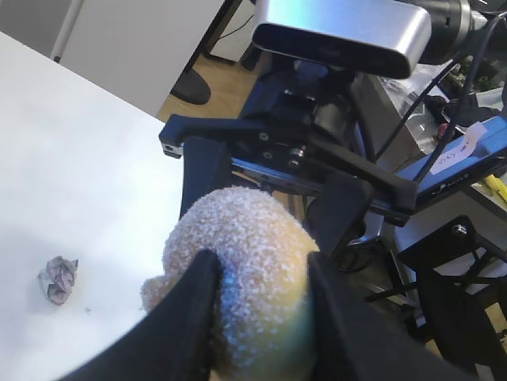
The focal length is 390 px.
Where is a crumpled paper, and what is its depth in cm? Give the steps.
Position in the image: (59, 278)
Edges: (52, 302), (60, 256)
Apparent size = √((60 − 52)² + (302 − 256)²) = 47 px
Physical size ≈ 4.3 cm
Distance from the camera = focal length × physical size ÷ apparent size = 390 × 4.3 ÷ 47 = 35.7 cm
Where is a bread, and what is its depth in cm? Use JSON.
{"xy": [238, 254], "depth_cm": 9.7}
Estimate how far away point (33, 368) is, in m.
0.330
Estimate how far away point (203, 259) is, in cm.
10.1
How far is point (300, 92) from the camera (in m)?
0.210
